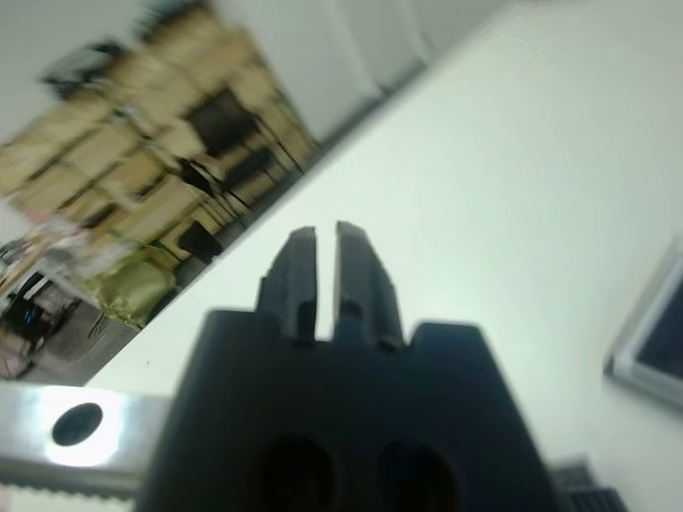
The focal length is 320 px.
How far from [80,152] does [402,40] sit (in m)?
2.430

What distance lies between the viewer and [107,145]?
2.123m

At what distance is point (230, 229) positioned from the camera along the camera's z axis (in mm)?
2496

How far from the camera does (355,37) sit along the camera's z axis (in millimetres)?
2278

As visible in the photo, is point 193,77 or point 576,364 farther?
point 193,77

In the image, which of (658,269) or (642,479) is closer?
(642,479)

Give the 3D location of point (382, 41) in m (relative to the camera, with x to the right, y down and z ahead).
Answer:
(0.299, -1.567, 2.337)

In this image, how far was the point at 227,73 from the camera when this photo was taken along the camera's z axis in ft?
7.382

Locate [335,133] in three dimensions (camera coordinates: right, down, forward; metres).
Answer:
(-0.050, -1.005, 2.605)

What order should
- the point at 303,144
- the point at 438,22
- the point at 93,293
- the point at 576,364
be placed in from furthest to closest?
the point at 303,144 → the point at 438,22 → the point at 93,293 → the point at 576,364

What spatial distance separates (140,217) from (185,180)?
19.63 inches

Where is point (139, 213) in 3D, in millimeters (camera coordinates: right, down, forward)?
(-1480, -315, 2235)

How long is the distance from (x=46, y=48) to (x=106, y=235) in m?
1.216

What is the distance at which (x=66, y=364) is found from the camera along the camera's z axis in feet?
7.733

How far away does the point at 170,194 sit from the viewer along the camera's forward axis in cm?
227.7

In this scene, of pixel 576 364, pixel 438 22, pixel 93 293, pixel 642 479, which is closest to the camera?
pixel 642 479

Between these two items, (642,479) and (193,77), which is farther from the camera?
(193,77)

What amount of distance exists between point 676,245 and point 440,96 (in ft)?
1.552

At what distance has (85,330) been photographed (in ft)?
8.442

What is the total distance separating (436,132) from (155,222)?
236.3 cm

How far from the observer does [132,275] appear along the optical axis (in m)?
1.882

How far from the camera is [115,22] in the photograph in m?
1.919

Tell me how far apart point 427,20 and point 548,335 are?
104.32 inches
